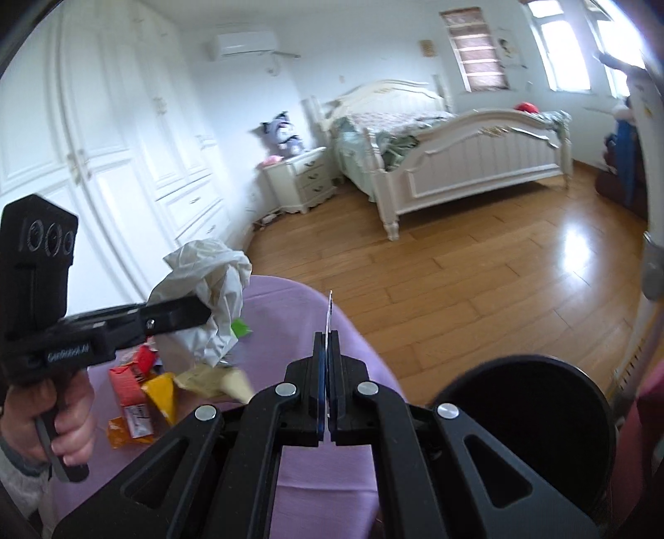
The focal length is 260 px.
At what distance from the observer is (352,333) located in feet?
0.84

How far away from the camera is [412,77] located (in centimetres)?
261.4

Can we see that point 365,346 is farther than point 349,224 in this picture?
No

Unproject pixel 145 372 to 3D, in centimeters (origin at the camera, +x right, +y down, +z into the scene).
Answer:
(-24.0, 12.6, 26.1)

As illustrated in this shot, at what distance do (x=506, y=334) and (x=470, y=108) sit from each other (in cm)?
355.5

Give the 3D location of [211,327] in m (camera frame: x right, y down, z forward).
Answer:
(-0.071, 0.031, 0.145)

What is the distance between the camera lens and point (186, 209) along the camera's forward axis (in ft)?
4.53

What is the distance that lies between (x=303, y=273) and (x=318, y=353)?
1.49m

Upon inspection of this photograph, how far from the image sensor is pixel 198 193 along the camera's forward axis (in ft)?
5.19

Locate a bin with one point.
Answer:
[527,419]

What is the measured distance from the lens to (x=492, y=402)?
0.28m

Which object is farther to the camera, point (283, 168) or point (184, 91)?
point (283, 168)

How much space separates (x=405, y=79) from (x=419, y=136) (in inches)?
96.19

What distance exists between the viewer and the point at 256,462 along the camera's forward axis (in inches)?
1.97

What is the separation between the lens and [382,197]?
1.42 metres

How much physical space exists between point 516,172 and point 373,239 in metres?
1.26

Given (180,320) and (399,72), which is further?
(399,72)

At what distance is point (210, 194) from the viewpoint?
177.4 centimetres
